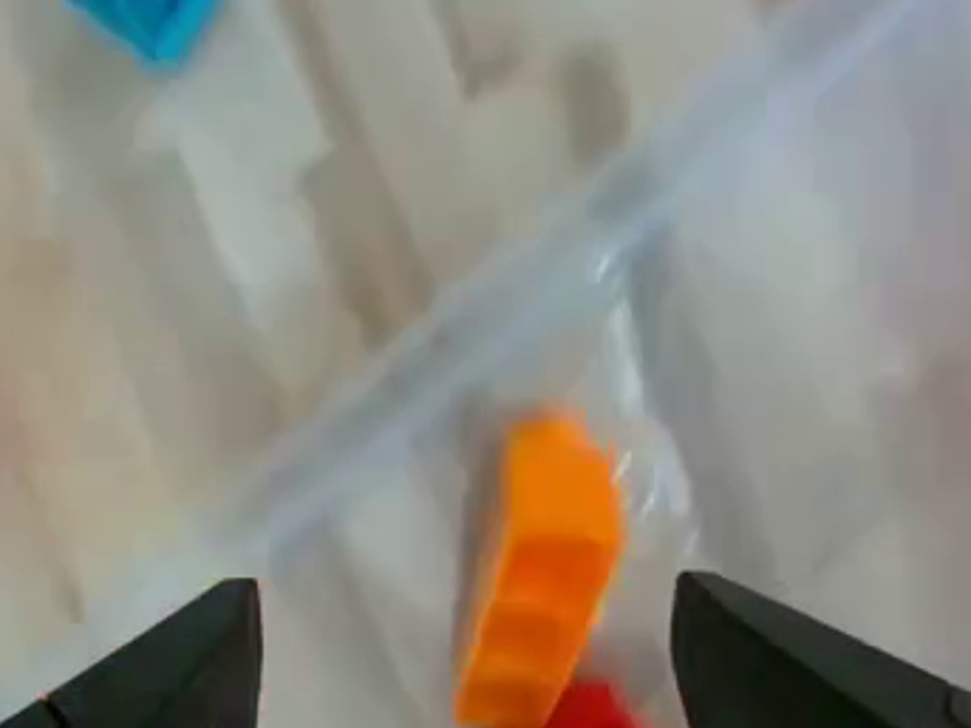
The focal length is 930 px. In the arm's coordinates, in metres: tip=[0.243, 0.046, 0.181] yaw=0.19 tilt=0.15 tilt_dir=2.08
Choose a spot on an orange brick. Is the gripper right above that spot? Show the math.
Orange brick: at (559, 533)
Going straight down, the gripper lands at: (464, 400)
Error right in the image ≈ 0.023 m
Error up in the image ≈ -0.027 m
Image right, in the arm's axes = (cos(yaw), sin(yaw)) = (cos(0.19), sin(0.19)) = (0.982, 0.189)
Image up, in the arm's axes = (-sin(yaw), cos(yaw)) = (-0.189, 0.982)
Move = error right × image right + error up × image up = 0.023 × (0.982, 0.189) + (-0.027) × (-0.189, 0.982) = (0.028, -0.022) m
New position = tip + move = (0.243, 0.046) + (0.028, -0.022) = (0.271, 0.024) m
Length of the move = √(0.028² + (-0.022)²) = 0.036 m
Lined up (within 0.02 m)? 0.036 ≥ 0.02, so no
